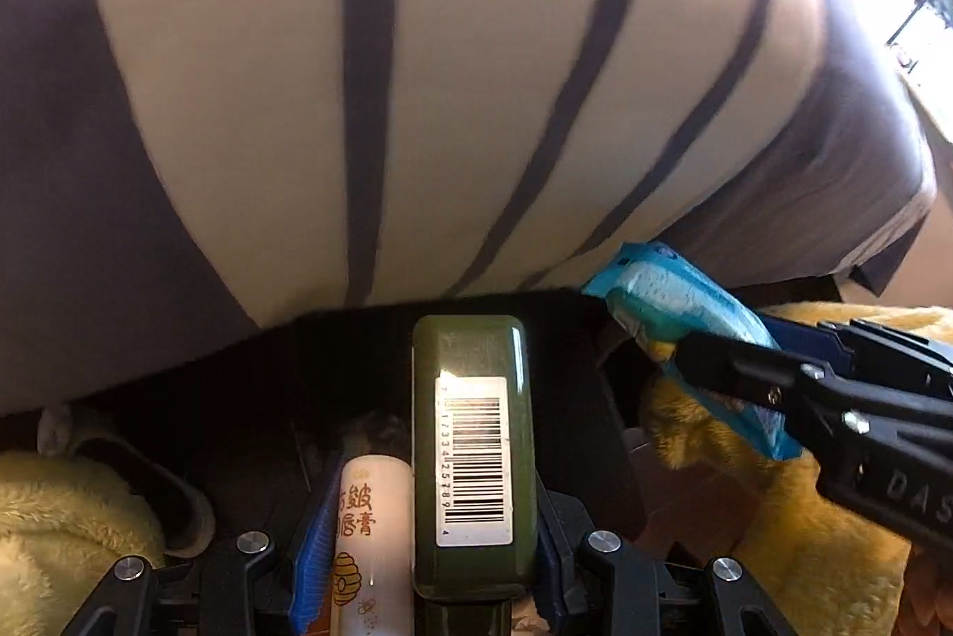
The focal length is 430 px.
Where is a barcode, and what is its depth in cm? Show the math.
Pixel: (473, 425)
Edges: (473, 377), (474, 545)
Size in pixels = sqrt((474 - 473)^2 + (545 - 377)^2) = 168 px
Actual size: about 3.3 cm
Distance from the camera = focal length * actual size / size in pixels = 430 * 3.3 / 168 = 8.4 cm
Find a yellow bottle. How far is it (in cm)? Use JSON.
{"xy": [373, 579], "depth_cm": 8.0}
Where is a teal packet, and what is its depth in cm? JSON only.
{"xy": [655, 292], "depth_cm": 12.3}
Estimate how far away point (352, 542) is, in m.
0.085
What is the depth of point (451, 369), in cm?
8.8
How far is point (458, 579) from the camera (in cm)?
7.2
